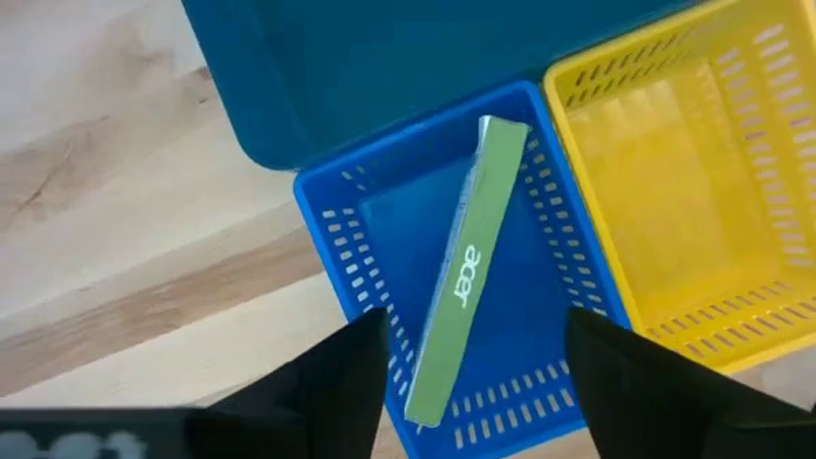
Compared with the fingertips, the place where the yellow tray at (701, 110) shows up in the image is higher.
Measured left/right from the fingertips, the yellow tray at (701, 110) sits 13cm right.
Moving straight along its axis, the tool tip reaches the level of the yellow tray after 16cm.
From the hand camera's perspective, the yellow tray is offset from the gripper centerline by 5cm up.
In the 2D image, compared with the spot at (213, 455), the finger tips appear higher.
